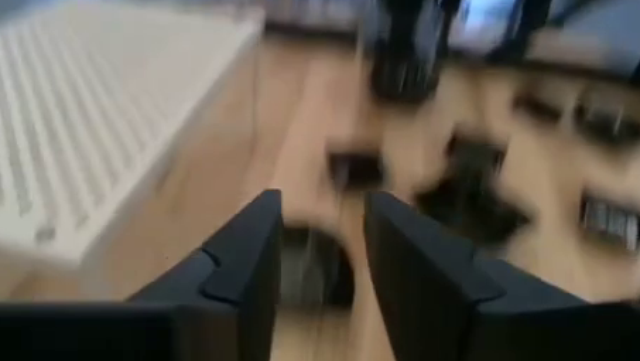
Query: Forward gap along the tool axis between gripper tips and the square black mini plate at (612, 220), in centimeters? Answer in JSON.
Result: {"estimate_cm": 28.2}
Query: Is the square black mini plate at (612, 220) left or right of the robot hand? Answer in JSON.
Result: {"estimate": "right"}
